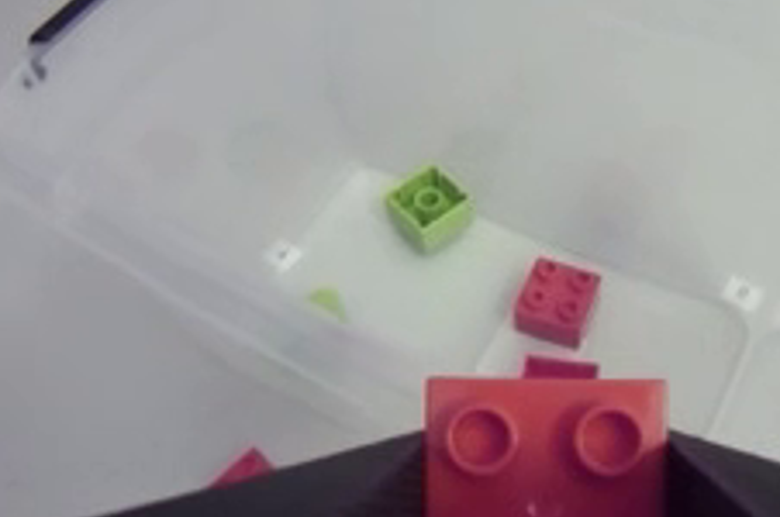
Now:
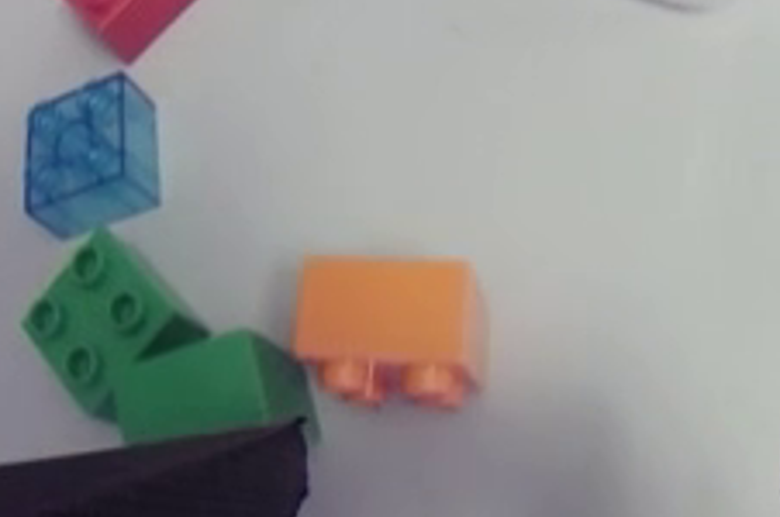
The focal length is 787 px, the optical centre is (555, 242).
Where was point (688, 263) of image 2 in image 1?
out of view
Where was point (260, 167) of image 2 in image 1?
out of view
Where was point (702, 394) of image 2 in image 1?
out of view
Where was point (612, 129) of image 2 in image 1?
out of view
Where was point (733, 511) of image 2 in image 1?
out of view
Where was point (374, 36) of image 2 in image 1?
out of view
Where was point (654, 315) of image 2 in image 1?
out of view
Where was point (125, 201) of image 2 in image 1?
out of view
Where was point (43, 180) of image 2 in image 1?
out of view
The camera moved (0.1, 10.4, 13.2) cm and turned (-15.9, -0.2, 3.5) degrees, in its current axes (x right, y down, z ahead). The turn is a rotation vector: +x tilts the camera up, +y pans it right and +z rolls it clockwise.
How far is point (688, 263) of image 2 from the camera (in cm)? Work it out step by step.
In image 1: out of view, so can't triangulate
Depth ≈ 17.1 cm
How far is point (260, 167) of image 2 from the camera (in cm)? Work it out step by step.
In image 1: out of view, so can't triangulate
Depth ≈ 18.2 cm
